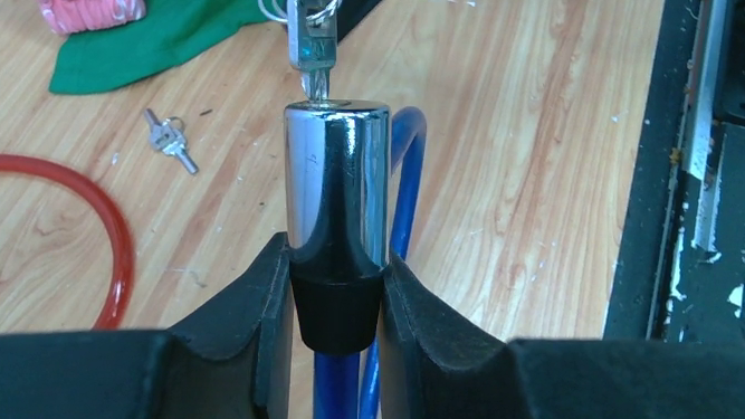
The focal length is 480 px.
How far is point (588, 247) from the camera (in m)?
0.309
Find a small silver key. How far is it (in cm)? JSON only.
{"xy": [165, 139], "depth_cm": 35.7}
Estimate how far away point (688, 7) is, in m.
0.392
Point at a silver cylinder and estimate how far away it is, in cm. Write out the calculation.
Location: (336, 131)
Opposite edges: (337, 102), (337, 283)
Span in the image = 283 - 102 = 181 px
Actual span ≈ 4.0 cm
Depth = focal length × actual span / span in the image = 480 × 4.0 / 181 = 10.6 cm
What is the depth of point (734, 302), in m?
0.290
